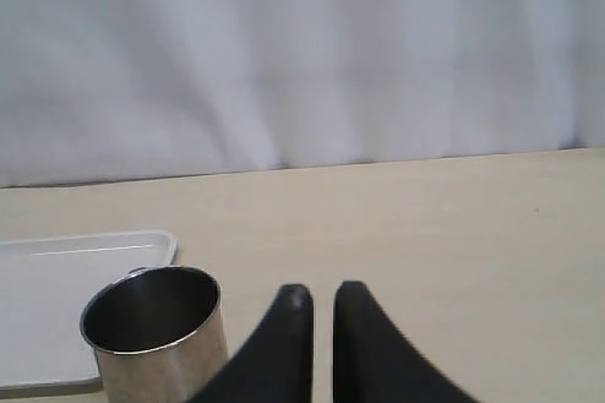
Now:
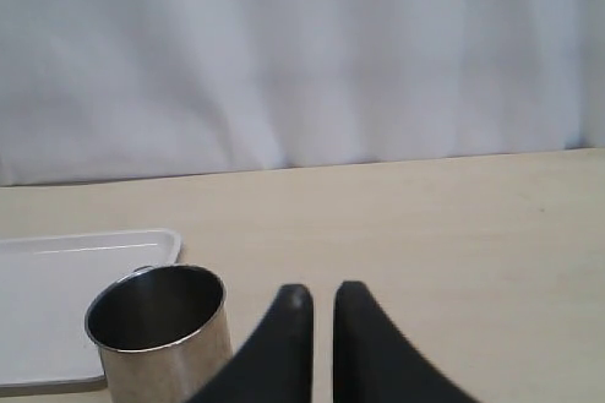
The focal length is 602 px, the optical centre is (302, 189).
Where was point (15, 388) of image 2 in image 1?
[10, 391]
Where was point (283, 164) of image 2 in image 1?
[279, 165]
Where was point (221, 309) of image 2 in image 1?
[216, 310]
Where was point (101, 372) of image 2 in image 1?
[96, 374]
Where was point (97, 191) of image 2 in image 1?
[92, 193]
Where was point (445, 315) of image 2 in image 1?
[440, 315]
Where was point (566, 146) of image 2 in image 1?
[560, 146]
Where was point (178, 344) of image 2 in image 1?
[173, 346]
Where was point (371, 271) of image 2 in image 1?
[368, 271]
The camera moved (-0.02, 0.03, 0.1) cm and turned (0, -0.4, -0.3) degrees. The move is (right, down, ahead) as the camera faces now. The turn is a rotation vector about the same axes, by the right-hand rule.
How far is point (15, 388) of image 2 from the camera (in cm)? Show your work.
In image 1: (10, 391)
Lens distortion: small
Without the rotation = (10, 391) rotated by (0, 0.4, 0.3) degrees = (14, 389)
Shift in x = 14 − 15 = -1 px, too small to triangulate
Depth by eye ≈ 42.1 cm
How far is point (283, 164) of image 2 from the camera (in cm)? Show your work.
In image 1: (279, 165)
Lens distortion: small
Without the rotation = (279, 165) rotated by (0, 0.4, 0.3) degrees = (283, 165)
Shift in y = 165 − 164 = 1 px, too small to triangulate
Depth by eye ≈ 72.5 cm
